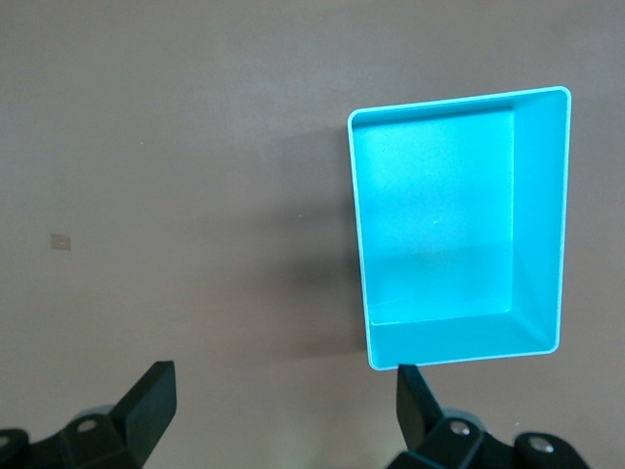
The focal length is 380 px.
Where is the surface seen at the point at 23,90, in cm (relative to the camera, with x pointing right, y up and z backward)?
(-38.7, 19.4, -49.9)

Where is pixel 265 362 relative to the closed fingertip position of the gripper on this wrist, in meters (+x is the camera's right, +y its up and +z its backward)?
(-0.067, -0.140, -0.429)

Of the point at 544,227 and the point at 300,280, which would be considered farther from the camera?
the point at 300,280

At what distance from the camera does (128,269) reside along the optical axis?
558 mm

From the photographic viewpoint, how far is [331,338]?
581 mm

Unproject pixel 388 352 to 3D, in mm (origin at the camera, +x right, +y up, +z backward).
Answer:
(98, -156, -506)

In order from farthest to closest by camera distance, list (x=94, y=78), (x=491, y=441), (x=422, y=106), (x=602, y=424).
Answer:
(x=602, y=424) > (x=94, y=78) > (x=422, y=106) > (x=491, y=441)

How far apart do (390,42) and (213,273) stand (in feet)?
1.303

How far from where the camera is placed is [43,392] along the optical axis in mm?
611

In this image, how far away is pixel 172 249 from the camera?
1.802 feet

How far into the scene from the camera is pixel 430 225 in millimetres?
535

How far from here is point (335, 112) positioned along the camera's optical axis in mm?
502

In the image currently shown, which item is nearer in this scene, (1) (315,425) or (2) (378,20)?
(2) (378,20)

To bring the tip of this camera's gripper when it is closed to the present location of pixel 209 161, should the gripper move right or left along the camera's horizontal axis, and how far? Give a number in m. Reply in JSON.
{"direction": "left", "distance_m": 0.134}

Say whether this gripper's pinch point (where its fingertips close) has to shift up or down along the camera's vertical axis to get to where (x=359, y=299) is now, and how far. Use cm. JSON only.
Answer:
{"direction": "down", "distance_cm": 3.5}

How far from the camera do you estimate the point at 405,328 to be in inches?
21.99

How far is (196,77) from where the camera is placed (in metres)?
0.492

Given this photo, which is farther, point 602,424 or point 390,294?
point 602,424

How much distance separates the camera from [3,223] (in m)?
0.543

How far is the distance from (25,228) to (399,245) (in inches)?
21.38

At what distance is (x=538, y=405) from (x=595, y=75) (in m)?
0.499

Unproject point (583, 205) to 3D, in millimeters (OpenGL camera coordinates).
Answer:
(378, 43, -527)

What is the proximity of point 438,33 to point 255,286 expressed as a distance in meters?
0.423

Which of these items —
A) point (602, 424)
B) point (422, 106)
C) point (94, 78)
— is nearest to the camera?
point (422, 106)

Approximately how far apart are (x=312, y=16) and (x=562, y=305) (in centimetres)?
54.4

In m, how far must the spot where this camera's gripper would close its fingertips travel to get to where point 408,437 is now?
0.056

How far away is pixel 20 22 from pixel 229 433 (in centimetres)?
66.1
